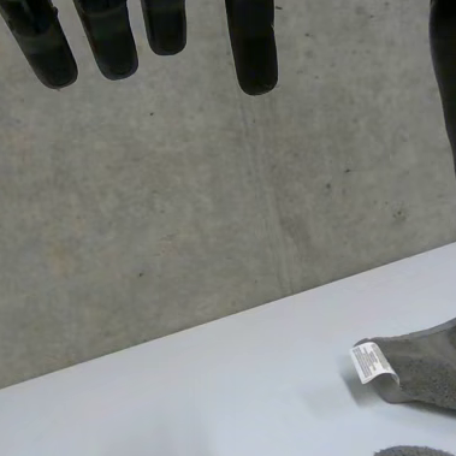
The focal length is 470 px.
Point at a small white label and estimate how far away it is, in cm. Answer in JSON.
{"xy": [368, 359], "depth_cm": 44.9}
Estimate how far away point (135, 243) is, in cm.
66.9
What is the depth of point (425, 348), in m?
0.471
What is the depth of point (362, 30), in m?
0.712
